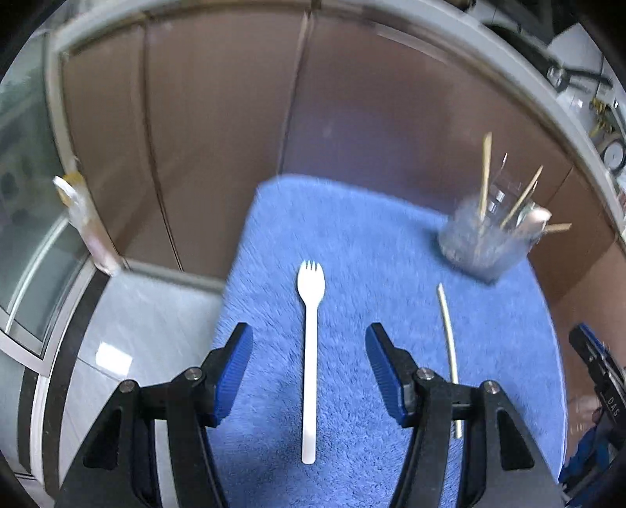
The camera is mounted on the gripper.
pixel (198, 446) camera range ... 0.04 metres
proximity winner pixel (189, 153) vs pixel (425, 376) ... Pixel (425, 376)
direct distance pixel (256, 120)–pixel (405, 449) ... 0.44 metres
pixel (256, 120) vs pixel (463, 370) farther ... Pixel (256, 120)
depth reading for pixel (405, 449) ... 0.16 metres
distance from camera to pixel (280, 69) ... 0.24 metres
